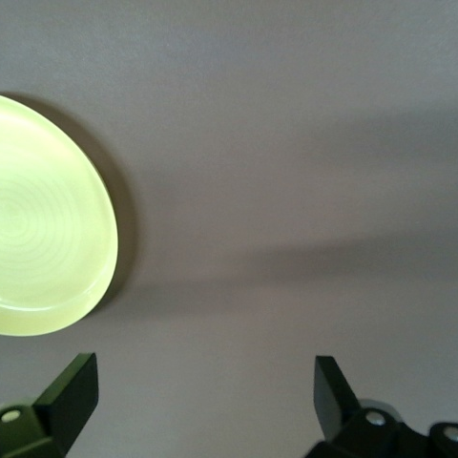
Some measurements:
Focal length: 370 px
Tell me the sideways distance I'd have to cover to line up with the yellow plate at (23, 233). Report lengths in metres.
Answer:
0.15 to the left
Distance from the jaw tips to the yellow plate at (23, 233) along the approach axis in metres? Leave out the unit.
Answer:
0.13
